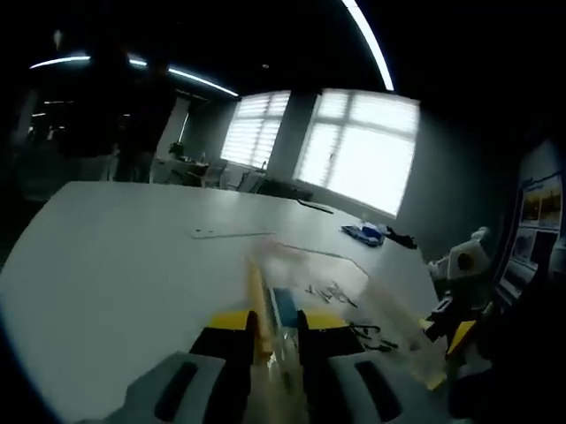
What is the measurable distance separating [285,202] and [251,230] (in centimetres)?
76.6

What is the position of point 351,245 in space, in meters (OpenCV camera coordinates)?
(0.294, 0.088, 0.729)

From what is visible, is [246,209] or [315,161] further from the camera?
[315,161]

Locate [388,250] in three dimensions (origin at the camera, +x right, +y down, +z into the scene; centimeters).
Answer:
(55.2, 13.6, 83.3)

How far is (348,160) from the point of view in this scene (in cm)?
251.6

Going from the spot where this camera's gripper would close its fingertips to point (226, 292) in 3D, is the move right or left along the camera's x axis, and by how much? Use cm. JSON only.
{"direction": "left", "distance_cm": 7.7}

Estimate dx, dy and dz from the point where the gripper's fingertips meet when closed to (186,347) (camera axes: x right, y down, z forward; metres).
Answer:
(-0.095, 0.078, 0.020)

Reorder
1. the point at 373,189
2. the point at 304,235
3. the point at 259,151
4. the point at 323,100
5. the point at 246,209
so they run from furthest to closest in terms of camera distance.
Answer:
the point at 259,151, the point at 323,100, the point at 373,189, the point at 246,209, the point at 304,235

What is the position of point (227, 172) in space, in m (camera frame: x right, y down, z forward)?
(-0.860, -0.836, 2.910)

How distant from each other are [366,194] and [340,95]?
176.9 cm

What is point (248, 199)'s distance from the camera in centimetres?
103.8

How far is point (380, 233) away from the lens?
970 millimetres

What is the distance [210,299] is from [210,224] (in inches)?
11.97

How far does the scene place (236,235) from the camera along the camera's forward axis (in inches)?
19.10

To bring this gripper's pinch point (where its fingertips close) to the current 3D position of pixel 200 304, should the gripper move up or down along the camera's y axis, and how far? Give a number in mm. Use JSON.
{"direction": "down", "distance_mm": 56}

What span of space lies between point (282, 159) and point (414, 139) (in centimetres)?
226.4

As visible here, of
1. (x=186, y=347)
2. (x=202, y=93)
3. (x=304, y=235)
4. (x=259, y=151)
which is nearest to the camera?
(x=186, y=347)

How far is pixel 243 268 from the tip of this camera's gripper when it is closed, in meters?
0.23

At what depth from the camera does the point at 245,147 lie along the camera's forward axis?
13.046 feet

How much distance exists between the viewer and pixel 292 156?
3.13 meters

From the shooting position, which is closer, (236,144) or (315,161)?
(315,161)

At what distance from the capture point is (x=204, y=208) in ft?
2.07

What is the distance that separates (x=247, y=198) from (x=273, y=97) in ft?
11.67

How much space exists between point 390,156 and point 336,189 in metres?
0.95

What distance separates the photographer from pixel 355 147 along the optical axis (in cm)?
243.1

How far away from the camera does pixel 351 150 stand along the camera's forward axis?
2.48m

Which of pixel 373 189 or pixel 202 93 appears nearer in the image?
pixel 373 189
